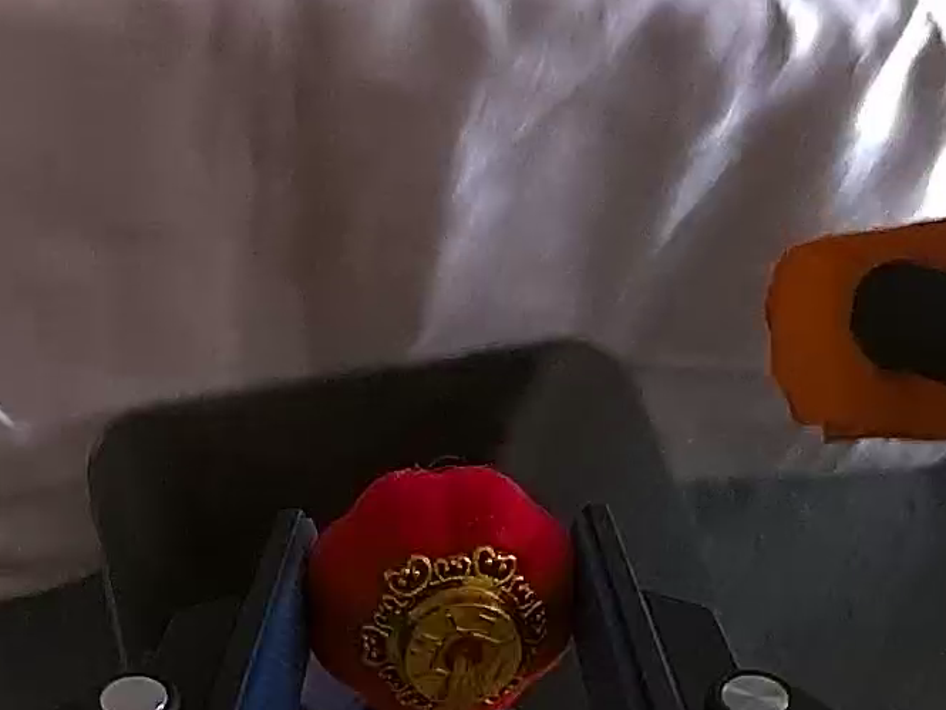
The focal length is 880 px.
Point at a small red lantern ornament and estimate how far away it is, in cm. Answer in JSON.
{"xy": [441, 588], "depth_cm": 10.2}
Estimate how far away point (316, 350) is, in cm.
27.3
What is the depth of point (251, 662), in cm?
8.1
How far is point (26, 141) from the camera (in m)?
0.174
